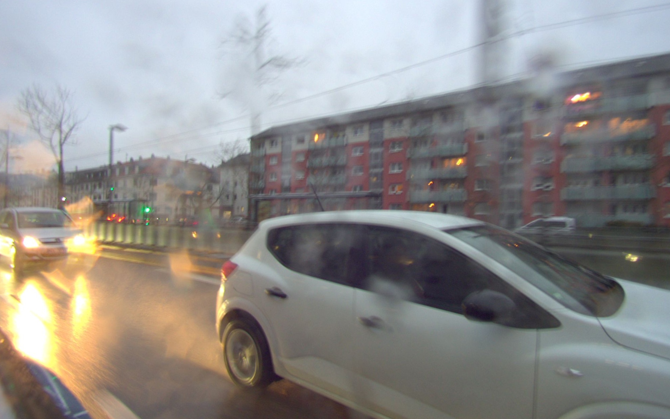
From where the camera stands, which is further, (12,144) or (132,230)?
(12,144)

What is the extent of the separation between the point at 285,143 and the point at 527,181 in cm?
3446

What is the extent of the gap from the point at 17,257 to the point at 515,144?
4579 cm

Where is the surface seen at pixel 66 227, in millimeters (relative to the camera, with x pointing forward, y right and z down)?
(10633, -8189, 537)

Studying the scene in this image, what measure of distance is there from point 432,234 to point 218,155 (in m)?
25.2

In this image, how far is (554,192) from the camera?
116 feet

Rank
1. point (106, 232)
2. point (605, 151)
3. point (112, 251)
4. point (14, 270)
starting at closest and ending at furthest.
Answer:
1. point (14, 270)
2. point (112, 251)
3. point (106, 232)
4. point (605, 151)

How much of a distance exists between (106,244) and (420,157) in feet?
123

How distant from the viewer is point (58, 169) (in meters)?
17.3

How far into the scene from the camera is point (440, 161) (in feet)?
140

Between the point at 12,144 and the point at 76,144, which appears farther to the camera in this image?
the point at 12,144

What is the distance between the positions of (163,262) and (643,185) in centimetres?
3870

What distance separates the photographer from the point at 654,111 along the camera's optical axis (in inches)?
1226

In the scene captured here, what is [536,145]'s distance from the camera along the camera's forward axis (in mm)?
36190

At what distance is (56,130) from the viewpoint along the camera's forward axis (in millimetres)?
18093

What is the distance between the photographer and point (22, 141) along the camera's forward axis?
24.9 meters

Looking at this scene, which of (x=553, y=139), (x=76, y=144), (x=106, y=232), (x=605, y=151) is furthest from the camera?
(x=553, y=139)

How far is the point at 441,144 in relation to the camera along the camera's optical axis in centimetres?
4272

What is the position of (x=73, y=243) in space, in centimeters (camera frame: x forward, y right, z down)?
(1075, -803, 101)

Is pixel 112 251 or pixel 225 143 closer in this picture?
pixel 112 251

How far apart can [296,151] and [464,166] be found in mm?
25383

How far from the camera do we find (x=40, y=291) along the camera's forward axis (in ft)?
32.5

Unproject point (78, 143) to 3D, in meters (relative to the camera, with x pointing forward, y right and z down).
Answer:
(18.68, -13.71, -3.44)
